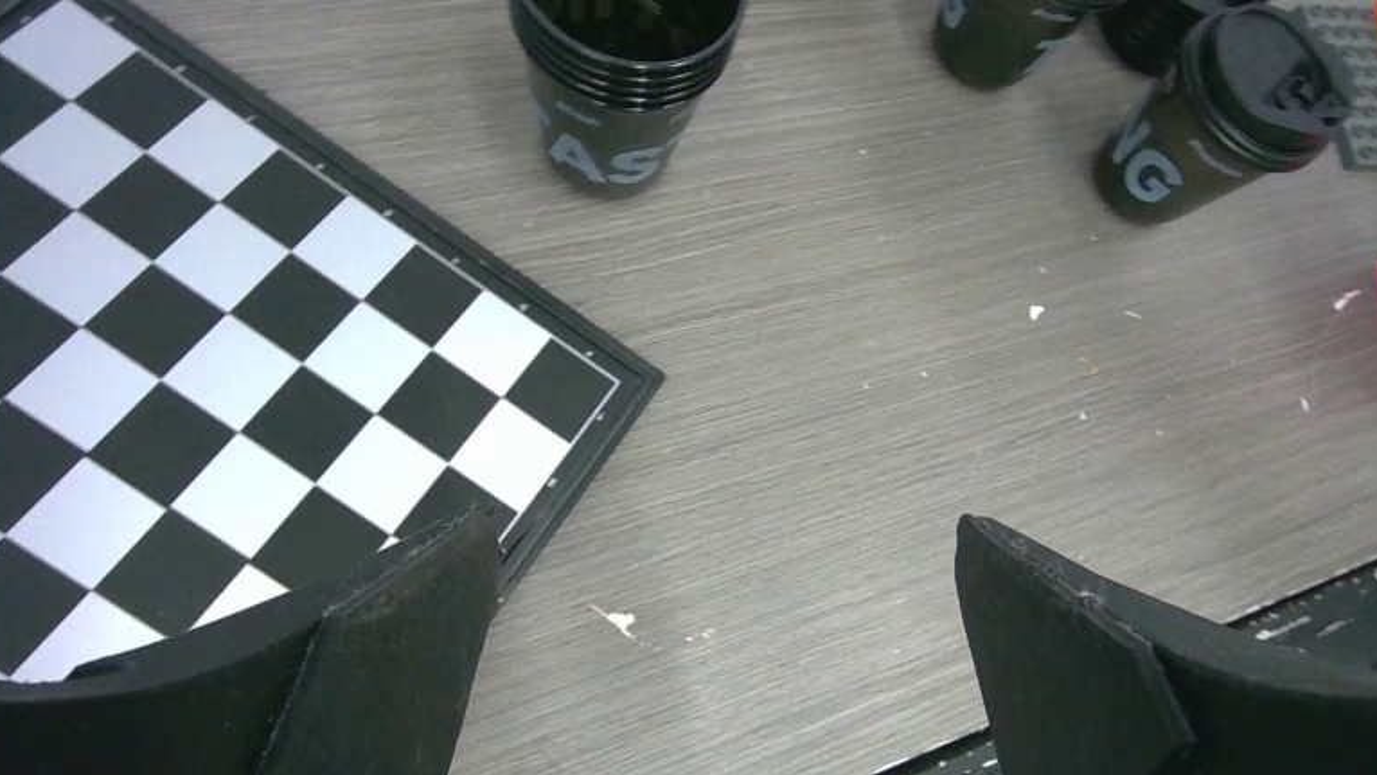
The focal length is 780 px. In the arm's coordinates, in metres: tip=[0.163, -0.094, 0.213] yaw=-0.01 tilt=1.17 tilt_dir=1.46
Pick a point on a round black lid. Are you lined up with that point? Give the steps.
Round black lid: at (1275, 72)
Going straight down, the gripper lands at: (618, 605)
Error right in the picture ≈ 0.298 m
Error up in the picture ≈ 0.255 m
Picture right, in the arm's axes = (cos(yaw), sin(yaw)) = (cos(-0.01), sin(-0.01)) = (1.000, -0.010)
Picture up, in the arm's axes = (-sin(yaw), cos(yaw)) = (0.010, 1.000)
Move = error right · picture right + error up · picture up = 0.298 · (1.000, -0.010) + 0.255 · (0.010, 1.000) = (0.301, 0.252) m
Target = tip + move = (0.163, -0.094) + (0.301, 0.252) = (0.464, 0.158) m
Distance to move = √(0.301² + 0.252²) = 0.393 m
Lined up (within 0.02 m)? 0.393 ≥ 0.02, so no
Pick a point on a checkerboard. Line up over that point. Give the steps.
Checkerboard: at (281, 376)
Going straight down, the gripper lands at: (618, 605)
Error right in the picture ≈ -0.141 m
Error up in the picture ≈ 0.085 m
Picture right, in the arm's axes = (cos(yaw), sin(yaw)) = (cos(-0.01), sin(-0.01)) = (1.000, -0.010)
Picture up, in the arm's axes = (-sin(yaw), cos(yaw)) = (0.010, 1.000)
Move = error right · picture right + error up · picture up = -0.141 · (1.000, -0.010) + 0.085 · (0.010, 1.000) = (-0.140, 0.086) m
Target = tip + move = (0.163, -0.094) + (-0.140, 0.086) = (0.023, -0.008) m
Distance to move = √((-0.140)² + 0.086²) = 0.164 m
Lined up before moving (within 0.02 m)? 0.164 ≥ 0.02, so no
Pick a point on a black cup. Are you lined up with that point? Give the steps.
Black cup: at (1234, 121)
Going straight down, the gripper lands at: (618, 605)
Error right in the picture ≈ 0.275 m
Error up in the picture ≈ 0.227 m
Picture right, in the arm's axes = (cos(yaw), sin(yaw)) = (cos(-0.01), sin(-0.01)) = (1.000, -0.010)
Picture up, in the arm's axes = (-sin(yaw), cos(yaw)) = (0.010, 1.000)
Move = error right · picture right + error up · picture up = 0.275 · (1.000, -0.010) + 0.227 · (0.010, 1.000) = (0.277, 0.224) m
Target = tip + move = (0.163, -0.094) + (0.277, 0.224) = (0.440, 0.130) m
Distance to move = √(0.277² + 0.224²) = 0.356 m
Lined up (within 0.02 m)? 0.356 ≥ 0.02, so no
